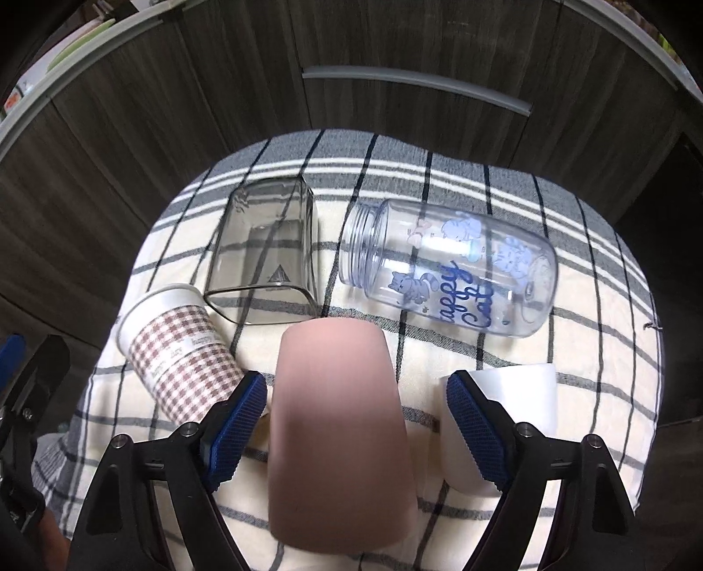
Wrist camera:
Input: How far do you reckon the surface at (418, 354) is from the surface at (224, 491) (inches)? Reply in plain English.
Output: Roughly 6.6 inches in a straight line.
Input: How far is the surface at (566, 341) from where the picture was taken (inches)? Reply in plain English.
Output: Somewhere near 6.5 inches.
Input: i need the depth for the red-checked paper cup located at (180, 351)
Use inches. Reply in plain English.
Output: 4.7 inches or so.
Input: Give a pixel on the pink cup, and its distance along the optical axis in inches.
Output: (333, 439), 3.8 inches
